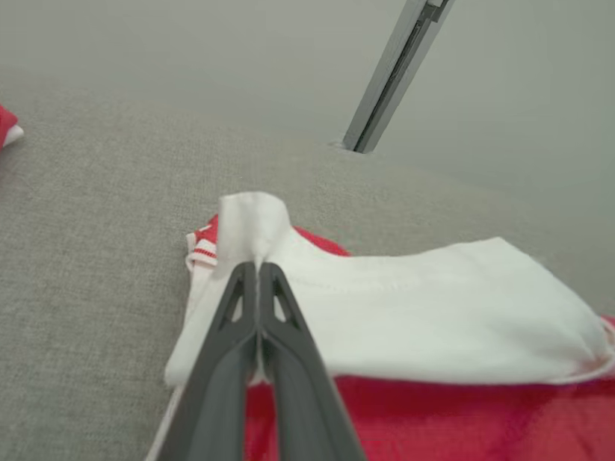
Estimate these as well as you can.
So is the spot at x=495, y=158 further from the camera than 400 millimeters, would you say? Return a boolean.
True
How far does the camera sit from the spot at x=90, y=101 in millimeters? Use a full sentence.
The distance from the camera to the spot at x=90, y=101 comes out to 280 millimeters.
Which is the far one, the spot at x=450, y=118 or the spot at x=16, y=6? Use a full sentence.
Seen from the camera, of the spot at x=450, y=118 and the spot at x=16, y=6 the further one is the spot at x=450, y=118.
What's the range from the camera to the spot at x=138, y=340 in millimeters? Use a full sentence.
From the lens, the spot at x=138, y=340 is about 135 millimeters away.
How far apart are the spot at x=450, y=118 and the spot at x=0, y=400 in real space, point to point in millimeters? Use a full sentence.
The straight-line distance between the spot at x=450, y=118 and the spot at x=0, y=400 is 761 millimeters.
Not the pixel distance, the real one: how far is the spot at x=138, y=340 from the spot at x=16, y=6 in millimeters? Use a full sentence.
The distance of the spot at x=138, y=340 from the spot at x=16, y=6 is about 656 millimeters.
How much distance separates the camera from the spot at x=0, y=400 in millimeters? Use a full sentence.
The z-distance from the camera to the spot at x=0, y=400 is 103 millimeters.
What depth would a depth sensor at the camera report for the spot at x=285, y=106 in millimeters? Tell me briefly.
The depth at the spot at x=285, y=106 is 667 millimeters.
